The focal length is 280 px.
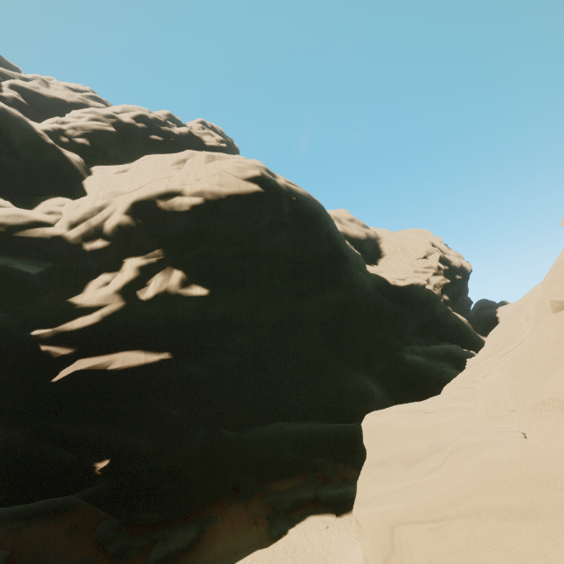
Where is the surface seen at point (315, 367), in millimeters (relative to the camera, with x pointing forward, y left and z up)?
(29875, -3594, -9103)

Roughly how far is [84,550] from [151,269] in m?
21.1

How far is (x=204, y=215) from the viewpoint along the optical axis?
27781mm

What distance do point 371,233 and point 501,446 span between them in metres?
73.3

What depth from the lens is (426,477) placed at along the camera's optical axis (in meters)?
6.65

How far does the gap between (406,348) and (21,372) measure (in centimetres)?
3939

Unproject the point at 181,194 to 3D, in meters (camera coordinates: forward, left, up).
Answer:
(27.77, 9.85, 8.63)

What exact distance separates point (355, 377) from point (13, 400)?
92.9 ft

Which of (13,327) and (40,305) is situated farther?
(40,305)

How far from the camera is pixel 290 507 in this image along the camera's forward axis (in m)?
22.3

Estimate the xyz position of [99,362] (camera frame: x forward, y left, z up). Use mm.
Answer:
(20562, 13333, -5880)

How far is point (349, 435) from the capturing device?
29.0 metres

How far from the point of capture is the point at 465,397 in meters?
9.58

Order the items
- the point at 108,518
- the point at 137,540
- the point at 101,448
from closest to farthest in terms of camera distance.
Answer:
1. the point at 101,448
2. the point at 137,540
3. the point at 108,518

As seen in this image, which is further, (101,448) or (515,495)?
(101,448)

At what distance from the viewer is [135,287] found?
24.9 meters

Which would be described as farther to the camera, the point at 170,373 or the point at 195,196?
the point at 195,196

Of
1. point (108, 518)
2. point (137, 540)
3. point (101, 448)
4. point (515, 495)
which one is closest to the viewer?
point (515, 495)

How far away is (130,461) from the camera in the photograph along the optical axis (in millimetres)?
19062

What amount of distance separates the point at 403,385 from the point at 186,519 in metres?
26.3

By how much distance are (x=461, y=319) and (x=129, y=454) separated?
55851 mm

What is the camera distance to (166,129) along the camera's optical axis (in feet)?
163

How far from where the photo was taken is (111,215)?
2681 centimetres
